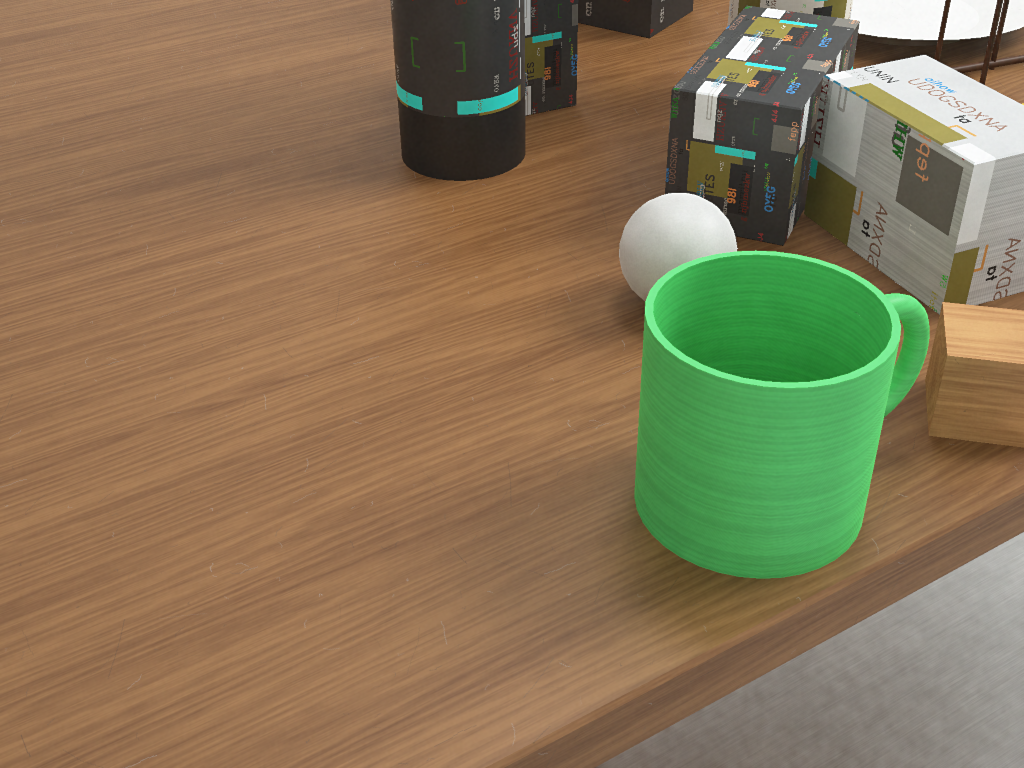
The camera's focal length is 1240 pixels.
Is the distance from the camera to the box seen at (923, 178) smaller than the distance from the camera to the mug seen at (764, 441)? Reply YES or NO.
NO
Distance from the mug seen at (764, 441) to the box seen at (923, 178)? Tell me briefly.
About 231 millimeters.
From where this photo was taken, how far away is pixel (553, 342)? Tell me briefly.
Depth: 589 millimeters.
What's the range from the camera to pixel (816, 248)? Answer in a sentence.
That's 658 millimeters.
